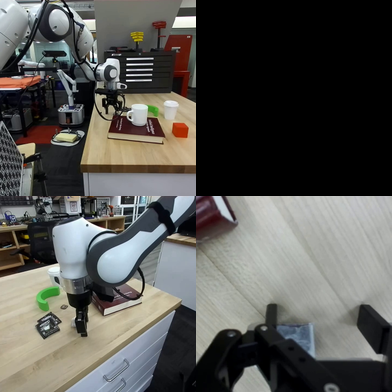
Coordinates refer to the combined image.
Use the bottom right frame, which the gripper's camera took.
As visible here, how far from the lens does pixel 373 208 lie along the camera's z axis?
0.146 meters

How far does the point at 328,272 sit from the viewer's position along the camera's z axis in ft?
0.517

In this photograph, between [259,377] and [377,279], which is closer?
[377,279]

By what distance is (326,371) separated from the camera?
0.257 ft

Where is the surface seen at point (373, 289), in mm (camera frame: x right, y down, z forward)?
(64, -4, 164)

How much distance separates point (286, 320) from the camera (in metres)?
0.167

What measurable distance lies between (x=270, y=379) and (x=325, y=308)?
0.079 metres

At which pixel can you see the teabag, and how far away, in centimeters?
[301,333], 15.7 centimeters

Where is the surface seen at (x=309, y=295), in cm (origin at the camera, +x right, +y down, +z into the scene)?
(1.2, 0.1, 16.2)

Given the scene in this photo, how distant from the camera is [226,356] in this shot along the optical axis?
0.093m

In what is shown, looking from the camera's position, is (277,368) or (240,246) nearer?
(277,368)

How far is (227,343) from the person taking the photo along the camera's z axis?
102 millimetres

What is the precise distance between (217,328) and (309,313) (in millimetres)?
79

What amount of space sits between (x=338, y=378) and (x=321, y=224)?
0.106 metres

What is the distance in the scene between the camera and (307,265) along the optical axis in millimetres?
155

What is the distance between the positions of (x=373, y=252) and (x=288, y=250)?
0.211ft

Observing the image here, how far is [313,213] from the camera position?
14.4cm
